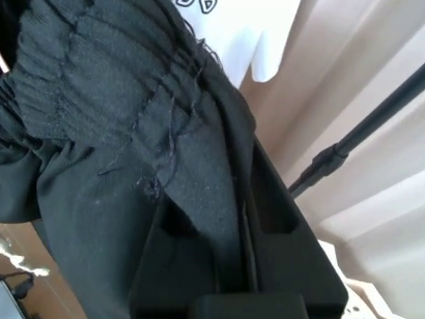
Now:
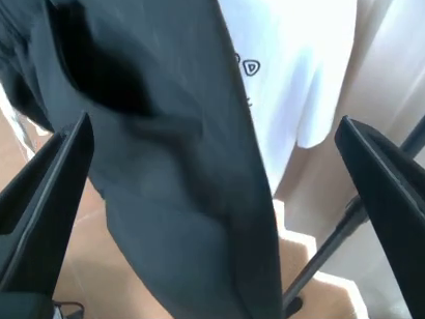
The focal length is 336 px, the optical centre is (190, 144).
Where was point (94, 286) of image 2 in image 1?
[37, 246]
